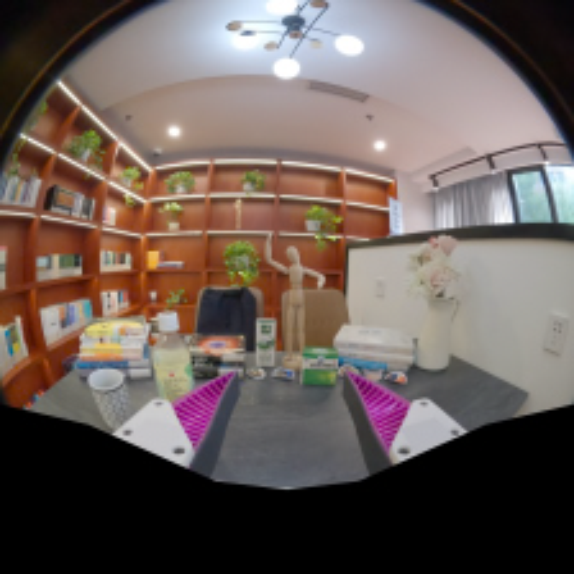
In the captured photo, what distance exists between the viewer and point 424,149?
1830 mm

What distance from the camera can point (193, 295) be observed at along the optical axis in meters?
2.545

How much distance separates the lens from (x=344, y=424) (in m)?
0.346

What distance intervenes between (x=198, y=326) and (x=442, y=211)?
3112 millimetres

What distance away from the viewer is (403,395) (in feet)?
1.365

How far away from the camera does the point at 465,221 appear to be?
6.480 ft

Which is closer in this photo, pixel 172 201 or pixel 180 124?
pixel 180 124

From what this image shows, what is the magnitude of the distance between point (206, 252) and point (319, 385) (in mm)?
2225

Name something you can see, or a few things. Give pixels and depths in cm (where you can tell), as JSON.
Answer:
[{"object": "dark grey table", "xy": [283, 442], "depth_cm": 30.3}, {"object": "clear plastic cup", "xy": [108, 398]}]

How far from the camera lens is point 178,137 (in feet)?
5.914

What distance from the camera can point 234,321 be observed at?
113.7cm

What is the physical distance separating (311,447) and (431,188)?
3210mm

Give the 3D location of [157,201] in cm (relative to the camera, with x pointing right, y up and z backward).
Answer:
(-156.6, 101.2, -220.5)

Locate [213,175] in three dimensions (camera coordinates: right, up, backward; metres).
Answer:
(-0.908, 1.344, -2.389)

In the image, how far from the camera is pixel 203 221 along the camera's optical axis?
2437mm

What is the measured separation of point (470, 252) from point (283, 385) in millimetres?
685

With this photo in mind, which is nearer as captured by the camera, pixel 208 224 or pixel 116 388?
pixel 116 388

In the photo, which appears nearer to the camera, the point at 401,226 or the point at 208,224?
the point at 401,226
